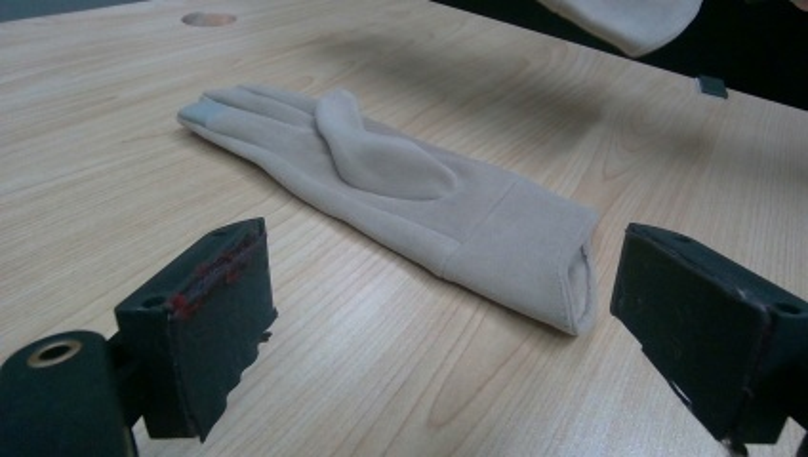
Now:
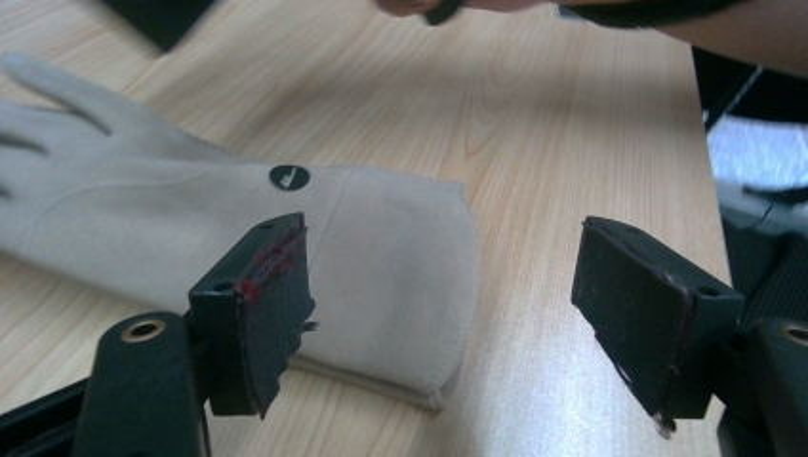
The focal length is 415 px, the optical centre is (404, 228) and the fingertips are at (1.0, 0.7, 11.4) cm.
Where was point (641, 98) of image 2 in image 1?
[781, 167]
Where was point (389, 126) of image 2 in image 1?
[536, 144]
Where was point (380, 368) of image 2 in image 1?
[519, 303]
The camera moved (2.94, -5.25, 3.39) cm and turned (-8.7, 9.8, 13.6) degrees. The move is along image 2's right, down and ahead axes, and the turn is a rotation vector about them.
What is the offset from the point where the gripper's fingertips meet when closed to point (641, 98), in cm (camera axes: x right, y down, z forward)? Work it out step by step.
Same point in image 1: (781, 167)
Lens distortion: small
With the camera's turn undone = (781, 167) rotated by (8.7, -9.8, -13.6) degrees = (653, 39)
Disparity in y = 39 - 98 = -59 px
Pixels from centre = 39 - 228 = -189 px
Depth = (focal length * move down - pixels from centre * move ahead) / disparity = (415 * (-5.25) - (-189) * 3.39) / (-59) = (-2178.75 - (-640.71)) / (-59) = -1538.04 / (-59) = 26.1 cm
Right of the camera: about 15.1 cm
Down from the camera: about -8.3 cm
From the fingertips = (right, down, depth) - fingertips = (15.1, -8.3, 26.1) - (1.0, 0.7, 11.4) = (14.1, -9.0, 14.7) cm
Between the fingers? no
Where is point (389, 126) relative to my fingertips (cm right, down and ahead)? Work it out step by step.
Same point in image 1: (536, 144)
Lens distortion: small
With the camera's turn undone = (536, 144) rotated by (8.7, -9.8, -13.6) degrees = (435, 59)
Disparity in y = 59 - 126 = -67 px
Pixels from centre = 59 - 228 = -169 px
Depth = (focal length * move down - pixels from centre * move ahead) / disparity = (415 * (-5.25) - (-169) * 3.39) / (-67) = (-2178.75 - (-572.91)) / (-67) = -1605.84 / (-67) = 24.0 cm
Right of the camera = (x - centre x) * depth / focal length = (389 - 404) * 24.0 / 415 = -0.9 cm
Down from the camera = (y - centre y) * depth / focal length = (126 - 228) * 24.0 / 415 = -5.9 cm
From the fingertips = (right, down, depth) - fingertips = (-0.9, -5.9, 24.0) - (1.0, 0.7, 11.4) = (-1.9, -6.6, 12.6) cm
Between the fingers? no
